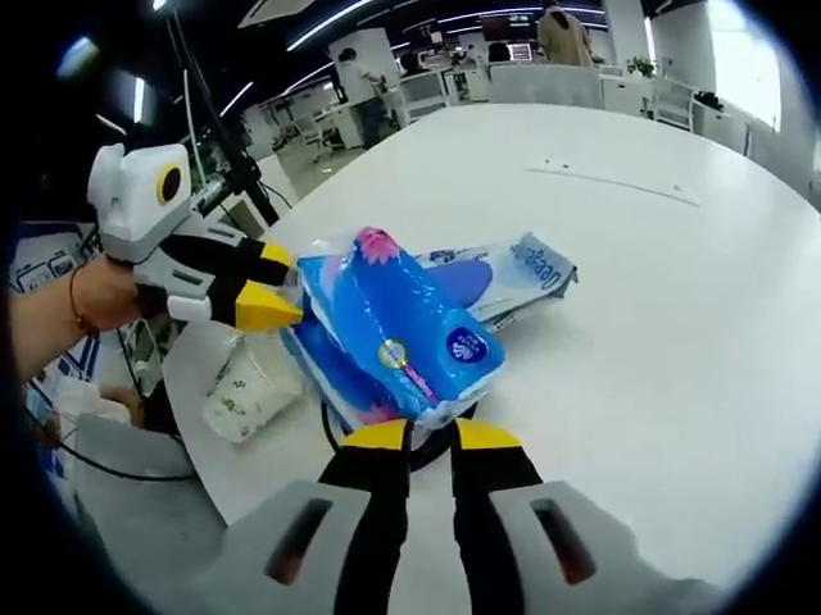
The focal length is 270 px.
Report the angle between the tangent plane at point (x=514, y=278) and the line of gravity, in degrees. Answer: 65 degrees.
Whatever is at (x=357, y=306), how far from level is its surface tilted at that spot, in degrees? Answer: 30 degrees.
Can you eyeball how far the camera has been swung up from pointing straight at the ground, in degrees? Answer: 43 degrees.
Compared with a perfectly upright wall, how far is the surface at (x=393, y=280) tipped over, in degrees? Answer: 64 degrees.
